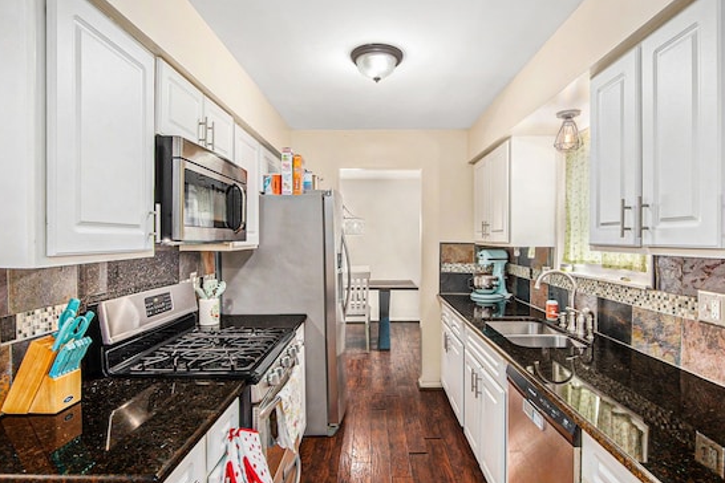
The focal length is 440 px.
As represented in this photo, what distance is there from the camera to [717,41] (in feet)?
3.70

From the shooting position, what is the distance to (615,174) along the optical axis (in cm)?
159

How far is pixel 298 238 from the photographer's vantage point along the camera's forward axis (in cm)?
310

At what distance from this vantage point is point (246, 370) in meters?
1.79

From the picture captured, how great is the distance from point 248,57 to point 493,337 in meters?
2.05

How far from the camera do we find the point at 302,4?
6.45 ft

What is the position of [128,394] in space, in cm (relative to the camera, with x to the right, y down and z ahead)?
(-80, 53, 157)

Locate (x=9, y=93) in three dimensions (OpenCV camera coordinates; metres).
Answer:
(-0.85, -0.36, 1.11)

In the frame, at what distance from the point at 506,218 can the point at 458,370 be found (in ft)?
3.75

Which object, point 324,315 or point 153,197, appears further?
point 324,315

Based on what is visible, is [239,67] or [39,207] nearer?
[39,207]

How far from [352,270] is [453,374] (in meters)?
2.98

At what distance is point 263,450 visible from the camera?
6.04 ft

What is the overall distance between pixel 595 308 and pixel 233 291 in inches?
90.5

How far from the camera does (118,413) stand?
1415 mm

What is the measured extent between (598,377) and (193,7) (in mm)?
2284

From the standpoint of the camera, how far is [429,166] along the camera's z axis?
13.2ft

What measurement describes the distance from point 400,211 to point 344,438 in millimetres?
4519

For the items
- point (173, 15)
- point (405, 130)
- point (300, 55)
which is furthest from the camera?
point (405, 130)

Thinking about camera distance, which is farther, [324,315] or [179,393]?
[324,315]

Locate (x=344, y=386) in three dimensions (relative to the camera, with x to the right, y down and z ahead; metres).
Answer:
(-0.13, 1.11, 3.40)

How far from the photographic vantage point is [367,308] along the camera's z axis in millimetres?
5732

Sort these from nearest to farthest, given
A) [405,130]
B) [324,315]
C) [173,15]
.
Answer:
[173,15]
[324,315]
[405,130]
